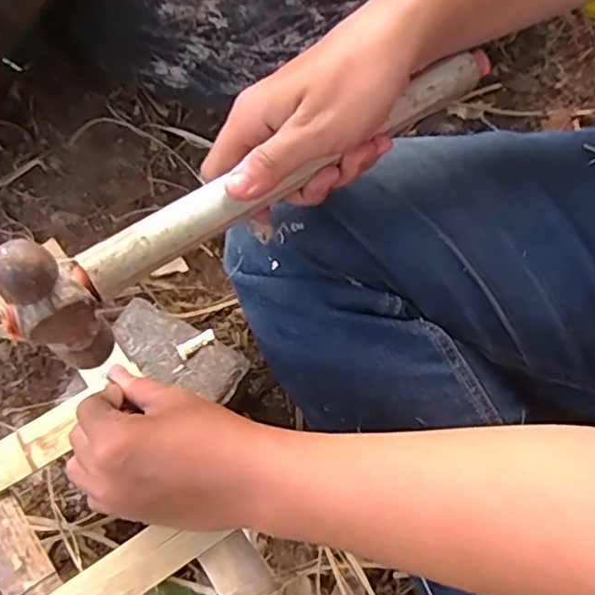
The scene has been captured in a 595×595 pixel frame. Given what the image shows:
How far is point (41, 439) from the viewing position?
0.384 m

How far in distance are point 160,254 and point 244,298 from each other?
0.117 meters

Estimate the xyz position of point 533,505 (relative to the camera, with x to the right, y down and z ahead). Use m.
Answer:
(0.092, 0.082, 0.244)

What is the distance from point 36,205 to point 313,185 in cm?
32.1

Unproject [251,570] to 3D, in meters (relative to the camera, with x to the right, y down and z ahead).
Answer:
(-0.026, 0.158, 0.357)

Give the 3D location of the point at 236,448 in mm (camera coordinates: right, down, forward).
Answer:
(-32, 80, 327)

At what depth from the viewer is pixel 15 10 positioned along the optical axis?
0.407 m

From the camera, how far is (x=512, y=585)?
246 millimetres

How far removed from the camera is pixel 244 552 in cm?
36.1

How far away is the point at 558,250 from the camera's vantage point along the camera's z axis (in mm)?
386

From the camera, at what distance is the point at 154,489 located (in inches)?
12.75

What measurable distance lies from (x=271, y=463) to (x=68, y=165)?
37.8 cm

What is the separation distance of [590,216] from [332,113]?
0.644 ft

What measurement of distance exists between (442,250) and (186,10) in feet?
0.877

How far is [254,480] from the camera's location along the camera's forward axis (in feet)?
1.033

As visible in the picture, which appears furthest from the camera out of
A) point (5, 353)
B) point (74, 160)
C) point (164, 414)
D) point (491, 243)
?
point (74, 160)

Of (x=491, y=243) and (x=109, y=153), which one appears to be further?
(x=109, y=153)

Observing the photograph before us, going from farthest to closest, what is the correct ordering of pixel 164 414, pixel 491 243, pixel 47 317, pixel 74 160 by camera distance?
pixel 74 160, pixel 491 243, pixel 164 414, pixel 47 317

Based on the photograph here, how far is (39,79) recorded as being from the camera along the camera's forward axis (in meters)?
0.601

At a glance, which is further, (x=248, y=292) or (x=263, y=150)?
(x=248, y=292)

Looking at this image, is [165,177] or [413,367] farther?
[165,177]

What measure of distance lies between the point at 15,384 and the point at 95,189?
7.31 inches

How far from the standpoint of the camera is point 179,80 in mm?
538
